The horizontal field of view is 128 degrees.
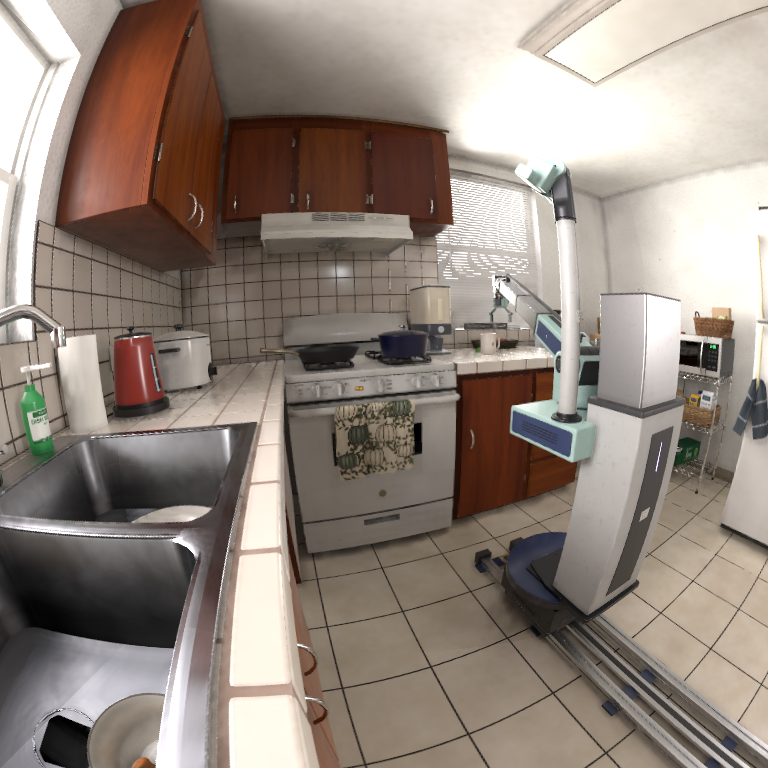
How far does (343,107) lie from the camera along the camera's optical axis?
1.453 meters

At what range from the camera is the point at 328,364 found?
1524 millimetres

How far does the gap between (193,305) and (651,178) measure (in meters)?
3.552

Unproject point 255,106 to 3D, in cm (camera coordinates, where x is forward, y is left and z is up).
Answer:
(131.9, 68.8, 148.6)

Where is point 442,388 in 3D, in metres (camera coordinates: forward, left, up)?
(1.538, -0.265, -0.020)

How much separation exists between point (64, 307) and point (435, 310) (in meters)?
1.710

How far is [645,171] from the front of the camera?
175.9 centimetres

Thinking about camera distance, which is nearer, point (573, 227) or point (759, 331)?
point (573, 227)

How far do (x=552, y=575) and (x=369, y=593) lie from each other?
2.474 ft

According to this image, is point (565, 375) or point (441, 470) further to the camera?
point (441, 470)

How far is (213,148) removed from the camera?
1.157 m

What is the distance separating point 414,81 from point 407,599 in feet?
7.865

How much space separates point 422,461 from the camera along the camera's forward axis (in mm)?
1569

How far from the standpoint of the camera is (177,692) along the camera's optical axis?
114 millimetres

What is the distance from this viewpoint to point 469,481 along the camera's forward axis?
5.634 ft

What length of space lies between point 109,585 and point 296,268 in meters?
1.935

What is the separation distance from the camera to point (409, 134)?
1.686 m

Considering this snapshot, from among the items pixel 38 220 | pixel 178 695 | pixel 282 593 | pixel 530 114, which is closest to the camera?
pixel 178 695

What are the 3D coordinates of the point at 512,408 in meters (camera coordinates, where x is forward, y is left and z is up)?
(1.000, -0.394, -0.075)

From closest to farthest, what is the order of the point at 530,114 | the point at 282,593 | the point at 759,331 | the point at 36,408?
1. the point at 282,593
2. the point at 36,408
3. the point at 759,331
4. the point at 530,114

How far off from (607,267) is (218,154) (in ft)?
10.716

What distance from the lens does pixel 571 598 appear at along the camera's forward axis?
2.687 ft
